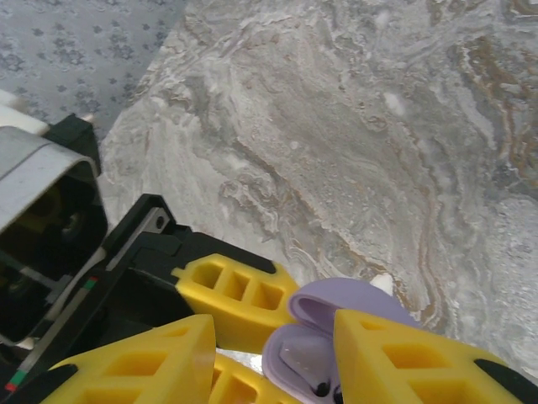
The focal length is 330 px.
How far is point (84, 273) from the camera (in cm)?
12.6
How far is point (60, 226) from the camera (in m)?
0.09
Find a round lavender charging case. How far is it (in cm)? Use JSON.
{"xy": [313, 305], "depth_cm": 11.0}
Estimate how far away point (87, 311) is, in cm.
11.3
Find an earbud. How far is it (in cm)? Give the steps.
Location: (308, 355)
Endpoints: (283, 362), (332, 368)
Apparent span = sqrt((332 - 283)^2 + (368 - 362)^2) = 49 px
True span ≈ 1.6 cm
Distance = focal length * true span / apparent span = 330 * 1.6 / 49 = 10.8 cm
